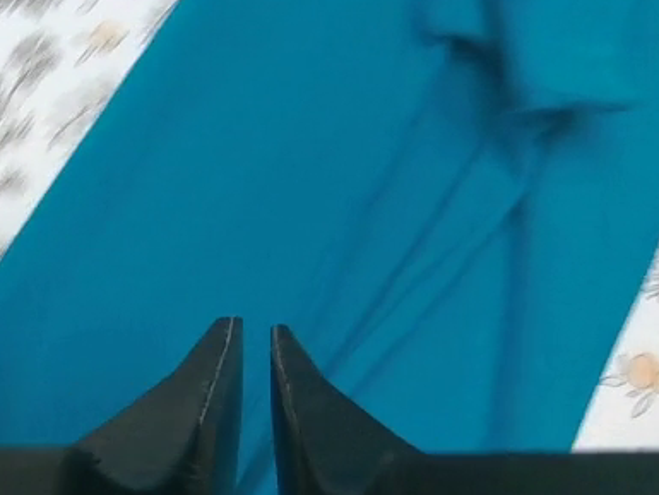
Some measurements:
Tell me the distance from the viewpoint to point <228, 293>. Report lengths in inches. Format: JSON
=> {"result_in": 9.3}
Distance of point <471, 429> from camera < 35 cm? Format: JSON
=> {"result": true}
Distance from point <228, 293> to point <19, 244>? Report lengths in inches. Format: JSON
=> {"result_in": 2.9}
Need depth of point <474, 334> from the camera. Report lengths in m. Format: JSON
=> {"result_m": 0.252}
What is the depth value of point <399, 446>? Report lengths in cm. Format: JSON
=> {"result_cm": 8.3}
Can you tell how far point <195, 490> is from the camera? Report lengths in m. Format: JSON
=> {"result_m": 0.074}
